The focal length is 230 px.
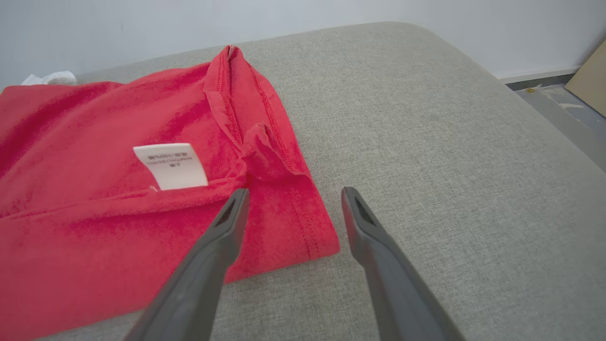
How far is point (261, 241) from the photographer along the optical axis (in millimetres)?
139

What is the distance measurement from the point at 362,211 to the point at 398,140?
116 millimetres

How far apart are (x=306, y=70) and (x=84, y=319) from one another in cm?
27.0

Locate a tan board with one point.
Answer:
[592, 80]

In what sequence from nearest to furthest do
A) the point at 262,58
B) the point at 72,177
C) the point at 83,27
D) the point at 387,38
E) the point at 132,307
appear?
the point at 132,307 → the point at 72,177 → the point at 262,58 → the point at 387,38 → the point at 83,27

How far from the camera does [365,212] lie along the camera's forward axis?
96 mm

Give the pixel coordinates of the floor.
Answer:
(563,114)

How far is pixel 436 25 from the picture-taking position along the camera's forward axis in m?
0.53

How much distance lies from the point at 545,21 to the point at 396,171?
837 mm

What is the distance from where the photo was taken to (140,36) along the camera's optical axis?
16.72 inches

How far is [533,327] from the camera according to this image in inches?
4.62

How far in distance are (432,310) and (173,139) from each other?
0.691 feet

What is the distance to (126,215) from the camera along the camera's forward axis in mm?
144

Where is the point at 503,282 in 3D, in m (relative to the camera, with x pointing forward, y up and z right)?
(0.129, -0.055, 0.116)

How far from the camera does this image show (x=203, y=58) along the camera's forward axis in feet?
0.94

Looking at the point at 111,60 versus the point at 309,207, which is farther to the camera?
the point at 111,60

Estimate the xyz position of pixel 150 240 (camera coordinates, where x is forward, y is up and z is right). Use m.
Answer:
(0.137, -0.032, -0.092)

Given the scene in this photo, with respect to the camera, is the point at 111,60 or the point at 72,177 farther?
the point at 111,60

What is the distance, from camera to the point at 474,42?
0.59 metres
